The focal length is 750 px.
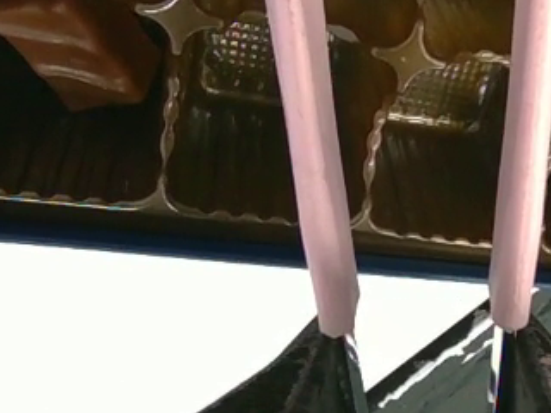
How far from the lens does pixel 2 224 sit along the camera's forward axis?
15.7cm

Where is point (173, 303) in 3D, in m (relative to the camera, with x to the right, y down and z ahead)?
(-0.031, 0.031, 0.247)

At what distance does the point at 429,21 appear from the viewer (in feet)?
0.519

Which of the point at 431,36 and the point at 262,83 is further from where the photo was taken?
the point at 262,83

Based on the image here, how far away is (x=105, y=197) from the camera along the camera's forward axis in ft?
0.529

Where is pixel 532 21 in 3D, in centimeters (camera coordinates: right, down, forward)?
(3.0, -2.2, 8.5)

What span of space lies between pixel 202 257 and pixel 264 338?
10.0 cm

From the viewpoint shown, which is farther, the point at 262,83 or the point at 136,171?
the point at 262,83

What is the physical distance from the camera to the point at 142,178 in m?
0.165

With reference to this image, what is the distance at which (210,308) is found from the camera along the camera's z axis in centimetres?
24.9

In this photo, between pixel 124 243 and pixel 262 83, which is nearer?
pixel 124 243

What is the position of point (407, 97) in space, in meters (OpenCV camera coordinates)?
(0.035, -0.029, 0.196)

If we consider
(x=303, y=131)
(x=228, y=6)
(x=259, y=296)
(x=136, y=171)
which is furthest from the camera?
(x=259, y=296)

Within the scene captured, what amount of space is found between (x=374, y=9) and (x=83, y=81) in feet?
0.217

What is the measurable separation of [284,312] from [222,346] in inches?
1.00

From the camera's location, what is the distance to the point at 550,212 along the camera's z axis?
17.8 cm

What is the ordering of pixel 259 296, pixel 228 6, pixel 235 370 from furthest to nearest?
pixel 235 370 → pixel 259 296 → pixel 228 6

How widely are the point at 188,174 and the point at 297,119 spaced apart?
71 mm

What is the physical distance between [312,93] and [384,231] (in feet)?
0.239

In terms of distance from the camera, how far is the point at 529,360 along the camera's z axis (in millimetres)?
101

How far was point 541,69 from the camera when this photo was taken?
0.086 metres

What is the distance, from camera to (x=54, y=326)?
0.823ft
